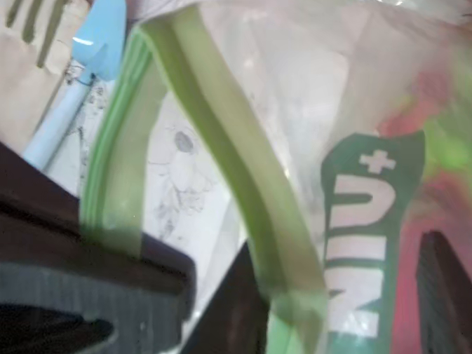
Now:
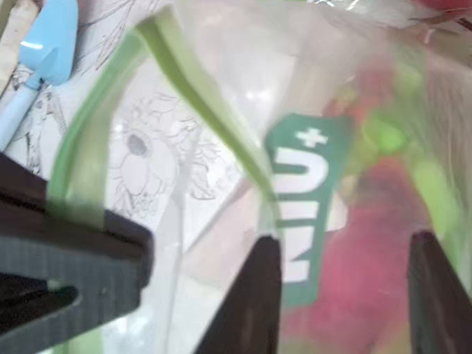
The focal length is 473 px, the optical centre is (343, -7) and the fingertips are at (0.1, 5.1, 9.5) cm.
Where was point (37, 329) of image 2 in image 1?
out of view
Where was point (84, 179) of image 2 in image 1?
[118, 199]
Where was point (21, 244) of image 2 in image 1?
[51, 275]
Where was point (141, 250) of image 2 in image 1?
[182, 281]
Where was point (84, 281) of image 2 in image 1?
[120, 316]
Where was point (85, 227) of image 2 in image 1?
[121, 254]
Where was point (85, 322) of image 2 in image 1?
out of view
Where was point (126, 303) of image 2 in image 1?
[166, 340]
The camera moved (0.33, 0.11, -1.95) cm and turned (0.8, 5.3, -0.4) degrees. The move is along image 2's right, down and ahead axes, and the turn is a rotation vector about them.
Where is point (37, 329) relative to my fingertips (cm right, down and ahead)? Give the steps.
In image 1: out of view, so can't triangulate
Estimated depth ≈ 11.2 cm
Right of the camera ≈ -7.2 cm
Down from the camera ≈ 7.4 cm
From the fingertips = (right, down, depth) − fingertips = (-7.2, 7.4, 11.2) − (0.1, 5.1, 9.5) = (-7.3, 2.3, 1.7) cm
Would the fingertips close on that exact spot? no
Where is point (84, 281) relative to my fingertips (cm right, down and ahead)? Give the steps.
In image 1: (120, 316)
Lens distortion: small
Corrected for the turn = (120, 316) rotated by (-0.8, -5.3, 0.4) degrees = (59, 341)
Shift in y = 341 − 281 = 60 px
Pixels from centre = 341 − (-7) = 348 px
Depth = (focal length × move down − pixels from centre × move ahead) / shift = (473 × 0.11 − 348 × (-1.95)) / 60 = (52.03 − (-678.6)) / 60 = 730.63 / 60 = 12.2 cm
Right of the camera ≈ -6.7 cm
Down from the camera ≈ 6.9 cm
From the fingertips = (right, down, depth) − fingertips = (-6.7, 6.9, 12.2) − (0.1, 5.1, 9.5) = (-6.8, 1.8, 2.7) cm
Would the fingertips close on that exact spot? no
